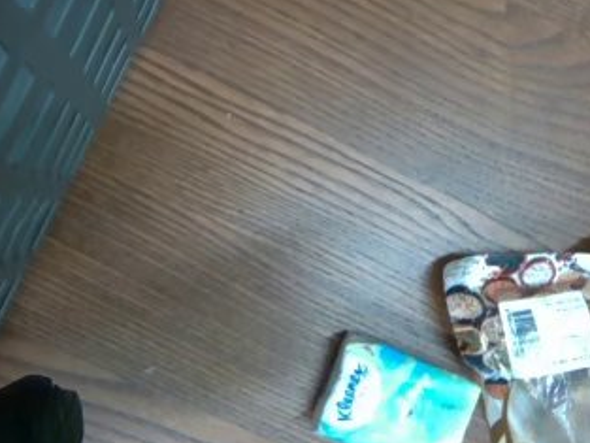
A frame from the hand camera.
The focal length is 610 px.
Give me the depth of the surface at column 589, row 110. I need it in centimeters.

35.1 centimeters

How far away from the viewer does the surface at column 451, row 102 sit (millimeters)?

346 millimeters

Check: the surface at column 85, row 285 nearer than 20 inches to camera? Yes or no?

yes

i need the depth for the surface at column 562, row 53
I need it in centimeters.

35.1 centimeters

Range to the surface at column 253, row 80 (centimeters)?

33.9 centimeters

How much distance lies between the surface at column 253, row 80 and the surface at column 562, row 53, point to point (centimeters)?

18.6 centimeters

